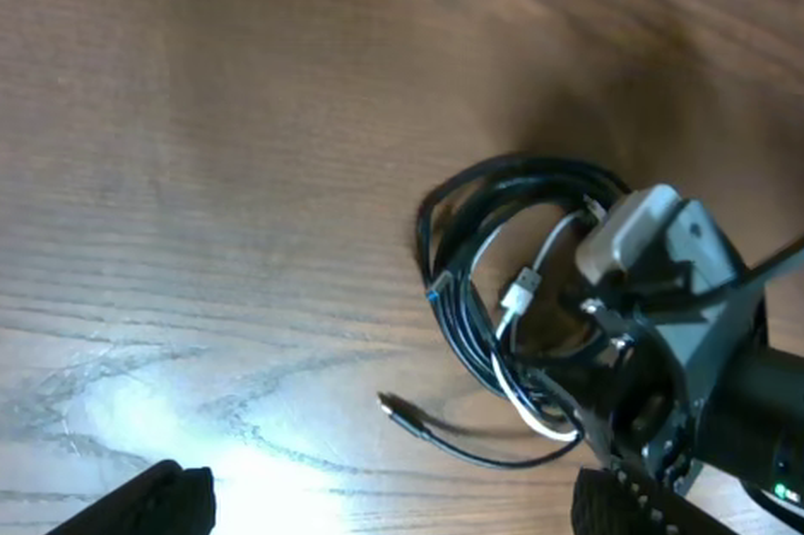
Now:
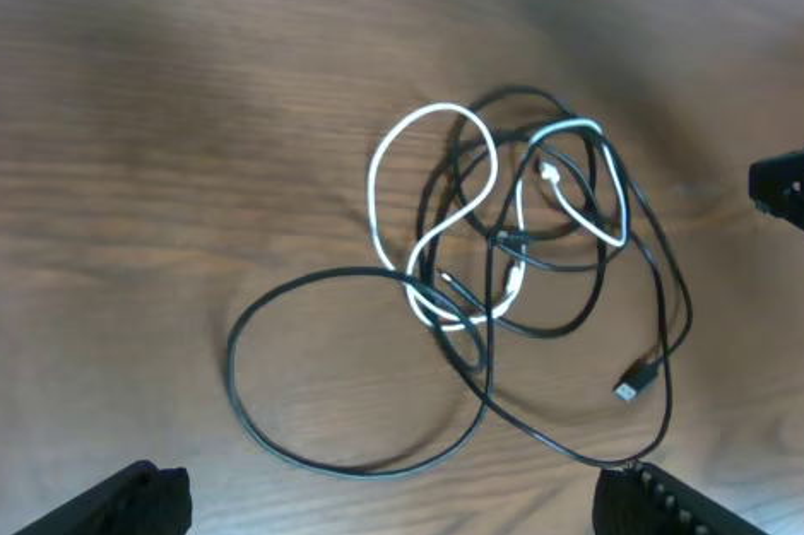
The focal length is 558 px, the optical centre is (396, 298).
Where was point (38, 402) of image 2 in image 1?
[167, 88]
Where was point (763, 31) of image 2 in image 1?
out of view
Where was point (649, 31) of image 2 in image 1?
out of view
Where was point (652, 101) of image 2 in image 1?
out of view
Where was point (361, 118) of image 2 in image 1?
out of view
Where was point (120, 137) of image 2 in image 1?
out of view
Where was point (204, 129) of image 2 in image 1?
out of view
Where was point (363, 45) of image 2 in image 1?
out of view
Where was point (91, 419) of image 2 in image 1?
[219, 126]
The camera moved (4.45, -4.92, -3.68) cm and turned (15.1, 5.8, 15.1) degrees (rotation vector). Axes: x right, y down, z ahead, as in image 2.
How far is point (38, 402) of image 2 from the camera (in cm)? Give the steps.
Match in image 1: (167, 88)
Lens distortion: small
Without the rotation = (167, 88) rotated by (-15.1, -5.8, -15.1) degrees = (83, 309)
Disparity in y = 309 - 402 = -93 px
Pixels from centre = 309 - 298 = 11 px
Depth = (focal length * move down - pixels from centre * move ahead) / disparity = (558 * (-4.92) - 11 * (-3.68)) / (-93) = (-2745.36 - (-40.48)) / (-93) = -2704.88 / (-93) = 29.1 cm
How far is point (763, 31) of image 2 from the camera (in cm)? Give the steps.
Match in image 1: out of view, so can't triangulate
Estimated depth ≈ 62.3 cm
